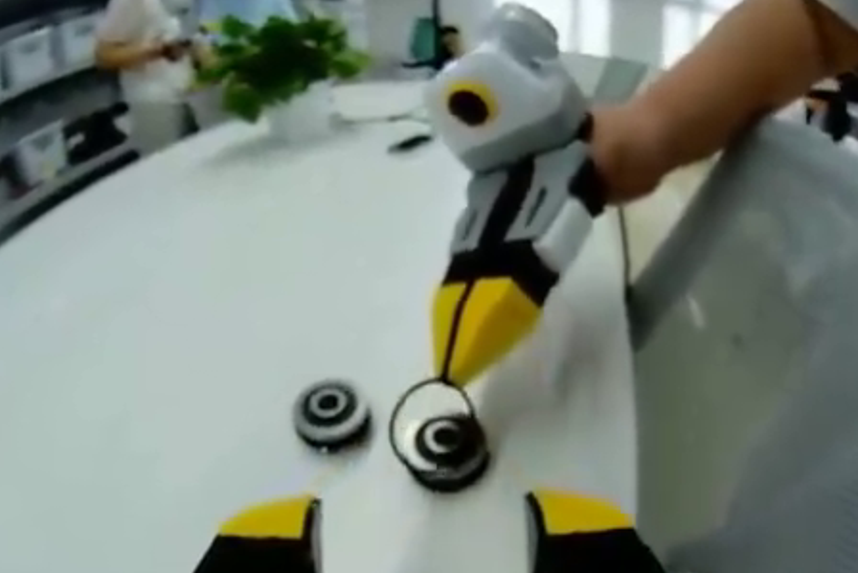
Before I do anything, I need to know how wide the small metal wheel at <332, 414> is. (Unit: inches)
about 1.6 inches
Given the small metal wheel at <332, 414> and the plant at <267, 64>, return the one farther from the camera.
the plant
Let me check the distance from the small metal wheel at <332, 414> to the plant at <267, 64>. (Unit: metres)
about 0.723 metres
